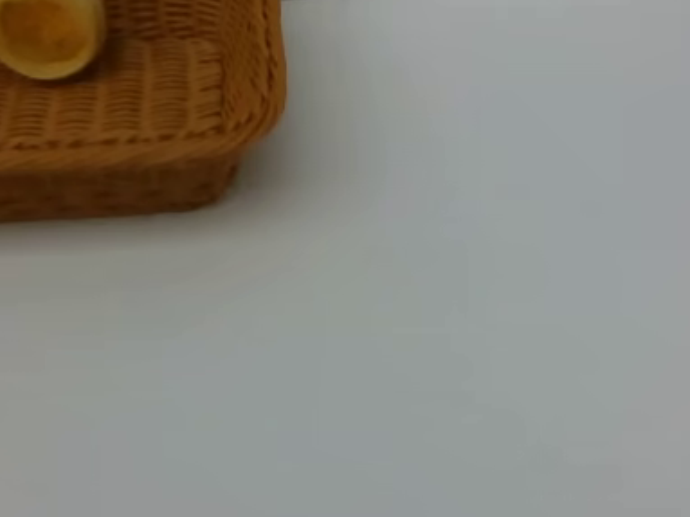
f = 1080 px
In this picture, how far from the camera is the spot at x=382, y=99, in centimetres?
Roughly 59 centimetres from the viewpoint.
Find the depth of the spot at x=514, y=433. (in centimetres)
44 centimetres, roughly.
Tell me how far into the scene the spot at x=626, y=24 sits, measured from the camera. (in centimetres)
It's about 64 centimetres away.
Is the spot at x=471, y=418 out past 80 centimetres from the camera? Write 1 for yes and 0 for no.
0
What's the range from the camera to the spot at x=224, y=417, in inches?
Somewhere near 18 inches.
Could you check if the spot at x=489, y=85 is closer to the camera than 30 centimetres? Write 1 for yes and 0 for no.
0
